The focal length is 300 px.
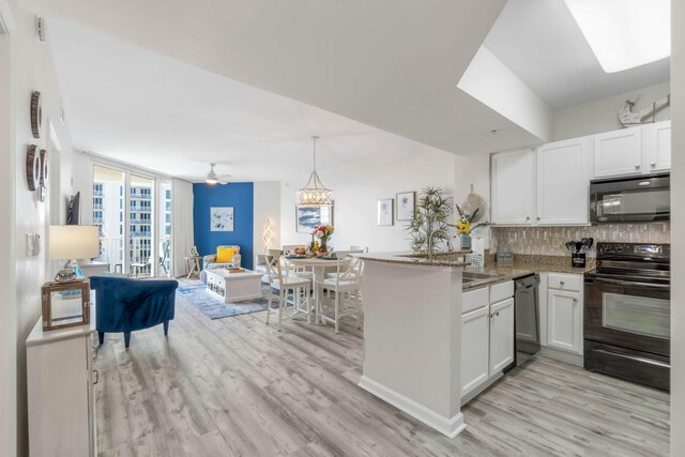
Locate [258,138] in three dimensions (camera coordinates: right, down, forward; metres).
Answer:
(-1.30, -1.39, 4.66)

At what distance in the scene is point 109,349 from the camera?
3312 millimetres

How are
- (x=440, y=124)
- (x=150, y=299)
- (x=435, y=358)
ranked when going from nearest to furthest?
1. (x=435, y=358)
2. (x=440, y=124)
3. (x=150, y=299)

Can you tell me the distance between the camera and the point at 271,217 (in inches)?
340

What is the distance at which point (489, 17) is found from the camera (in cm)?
151

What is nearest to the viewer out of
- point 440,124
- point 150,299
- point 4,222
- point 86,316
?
point 4,222

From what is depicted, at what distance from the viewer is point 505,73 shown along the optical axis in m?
2.59

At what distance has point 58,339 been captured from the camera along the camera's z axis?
1.47 m

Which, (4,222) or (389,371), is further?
(389,371)

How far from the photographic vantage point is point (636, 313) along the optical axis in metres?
2.51

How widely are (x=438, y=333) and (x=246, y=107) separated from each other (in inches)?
122

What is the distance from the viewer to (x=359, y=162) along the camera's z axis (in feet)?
20.7

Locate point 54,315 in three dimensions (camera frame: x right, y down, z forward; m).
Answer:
(-1.53, 0.46, 1.60)

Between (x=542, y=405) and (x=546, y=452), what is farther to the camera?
(x=542, y=405)

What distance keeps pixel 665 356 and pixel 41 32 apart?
5073 millimetres

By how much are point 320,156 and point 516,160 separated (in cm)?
342

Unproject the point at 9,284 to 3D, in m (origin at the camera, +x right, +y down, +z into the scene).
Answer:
(-1.40, 0.23, 1.27)

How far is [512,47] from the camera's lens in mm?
2330

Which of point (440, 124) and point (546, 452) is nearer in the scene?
point (546, 452)

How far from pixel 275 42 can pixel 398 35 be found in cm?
65

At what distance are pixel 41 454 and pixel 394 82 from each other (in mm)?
2769

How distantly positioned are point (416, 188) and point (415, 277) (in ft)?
10.9

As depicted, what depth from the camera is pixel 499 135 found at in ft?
10.00
